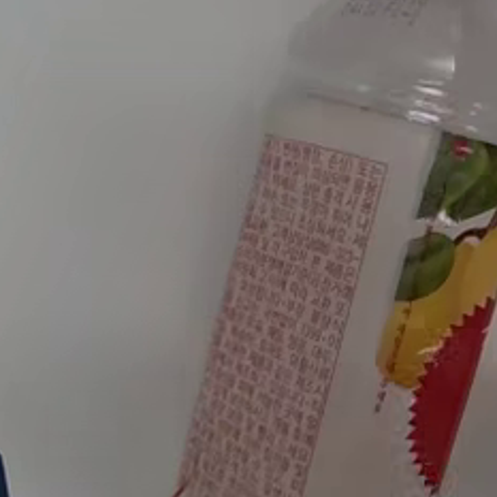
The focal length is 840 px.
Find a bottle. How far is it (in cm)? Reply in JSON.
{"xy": [395, 171], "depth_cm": 16.8}
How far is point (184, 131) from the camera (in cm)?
25.7
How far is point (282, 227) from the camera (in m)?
0.183
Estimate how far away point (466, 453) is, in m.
0.216
